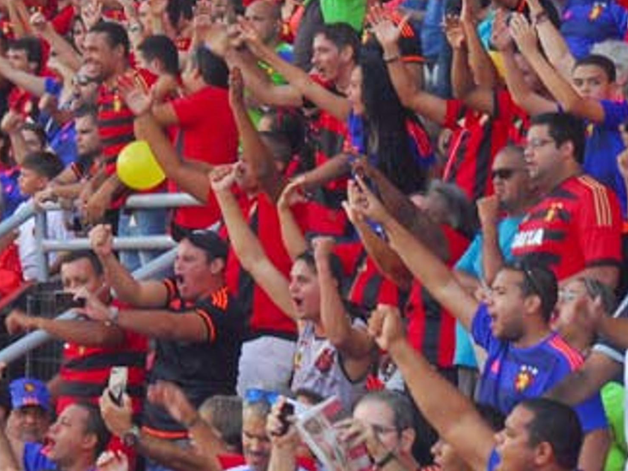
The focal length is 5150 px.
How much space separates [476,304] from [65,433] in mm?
1759

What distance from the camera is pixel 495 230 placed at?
19.1 metres

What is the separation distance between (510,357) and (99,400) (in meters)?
3.72

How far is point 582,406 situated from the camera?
16902 mm

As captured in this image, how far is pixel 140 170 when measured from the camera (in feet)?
79.5

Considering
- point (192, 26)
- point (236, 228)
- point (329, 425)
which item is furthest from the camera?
point (192, 26)

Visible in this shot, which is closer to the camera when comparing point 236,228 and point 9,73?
point 236,228

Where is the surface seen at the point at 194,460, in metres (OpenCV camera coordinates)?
(-0.44, 0.83, 18.97)

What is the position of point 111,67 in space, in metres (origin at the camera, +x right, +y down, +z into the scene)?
(-1.05, -0.87, 26.72)

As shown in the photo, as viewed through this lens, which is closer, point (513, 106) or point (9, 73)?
point (513, 106)

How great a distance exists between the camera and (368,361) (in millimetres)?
19580

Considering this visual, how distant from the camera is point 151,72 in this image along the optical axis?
2583 cm

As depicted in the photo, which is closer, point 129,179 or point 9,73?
point 129,179

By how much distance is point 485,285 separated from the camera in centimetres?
1826

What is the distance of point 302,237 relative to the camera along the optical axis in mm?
21380

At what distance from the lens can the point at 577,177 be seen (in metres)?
19.1

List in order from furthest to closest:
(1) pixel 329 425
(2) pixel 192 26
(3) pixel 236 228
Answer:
(2) pixel 192 26 > (3) pixel 236 228 > (1) pixel 329 425

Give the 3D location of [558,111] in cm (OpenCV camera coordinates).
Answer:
(96, -49, 2036)

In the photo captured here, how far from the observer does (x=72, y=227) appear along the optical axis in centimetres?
2452

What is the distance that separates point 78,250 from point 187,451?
5.03m

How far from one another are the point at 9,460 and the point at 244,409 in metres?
1.02

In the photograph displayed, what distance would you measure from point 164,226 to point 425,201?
4163mm

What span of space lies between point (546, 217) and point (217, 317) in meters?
3.05
